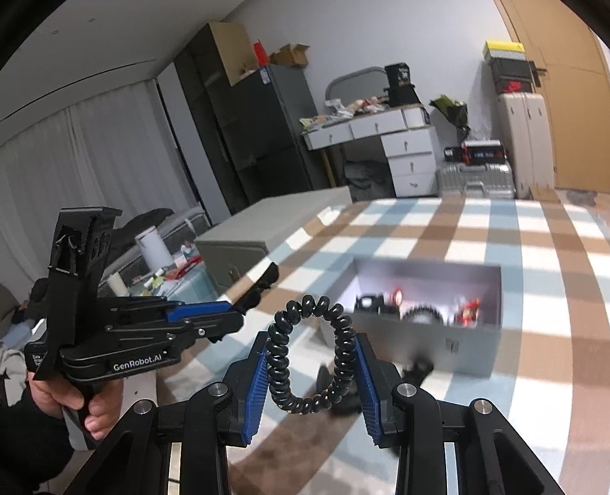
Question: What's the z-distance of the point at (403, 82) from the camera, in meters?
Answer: Relative to the camera, the point at (403, 82) sits at a depth of 1.378 m.

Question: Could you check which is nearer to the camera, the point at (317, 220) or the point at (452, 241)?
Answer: In this photo, of the point at (317, 220) and the point at (452, 241), the one closer to the camera is the point at (452, 241).

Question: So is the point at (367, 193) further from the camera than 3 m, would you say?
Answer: No.

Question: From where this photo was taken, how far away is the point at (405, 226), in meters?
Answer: In camera coordinates, the point at (405, 226) has a depth of 0.507 m.

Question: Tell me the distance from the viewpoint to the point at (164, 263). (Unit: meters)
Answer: The range from the camera to the point at (164, 263) is 1.176 m.

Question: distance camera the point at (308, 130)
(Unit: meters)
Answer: In this image, the depth of the point at (308, 130) is roughly 1.936 m.

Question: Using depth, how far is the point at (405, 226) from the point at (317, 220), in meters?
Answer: The real-world distance between the point at (405, 226) and the point at (317, 220) is approximately 0.232 m.

